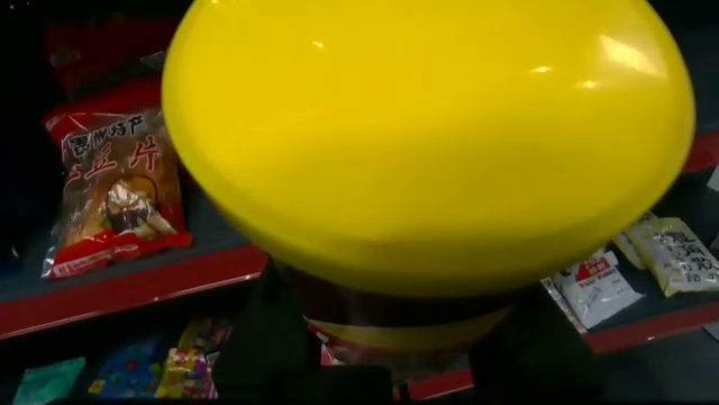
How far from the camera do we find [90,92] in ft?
1.744

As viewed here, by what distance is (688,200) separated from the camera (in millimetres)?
877

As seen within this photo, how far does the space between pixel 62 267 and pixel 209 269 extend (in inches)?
7.70

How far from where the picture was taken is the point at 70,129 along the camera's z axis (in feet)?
1.613

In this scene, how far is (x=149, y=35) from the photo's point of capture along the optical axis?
0.544m

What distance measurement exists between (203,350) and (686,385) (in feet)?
3.972

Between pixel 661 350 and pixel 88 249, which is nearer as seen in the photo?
pixel 88 249

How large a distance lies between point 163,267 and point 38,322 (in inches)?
6.53

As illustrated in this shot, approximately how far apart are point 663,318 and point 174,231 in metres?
0.861

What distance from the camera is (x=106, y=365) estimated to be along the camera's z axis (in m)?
0.806

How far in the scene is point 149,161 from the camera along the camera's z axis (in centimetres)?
46.0

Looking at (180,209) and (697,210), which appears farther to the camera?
(697,210)

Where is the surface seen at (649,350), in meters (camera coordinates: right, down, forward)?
(0.805, 0.394, 1.022)

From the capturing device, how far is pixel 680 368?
0.986 meters

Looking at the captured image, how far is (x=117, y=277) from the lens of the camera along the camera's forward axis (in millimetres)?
423

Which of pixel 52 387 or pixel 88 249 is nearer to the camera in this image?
pixel 88 249

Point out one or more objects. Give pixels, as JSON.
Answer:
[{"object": "large yellow lid", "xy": [426, 135]}]

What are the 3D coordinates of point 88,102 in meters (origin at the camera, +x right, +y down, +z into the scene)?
(-0.382, -0.149, 0.500)
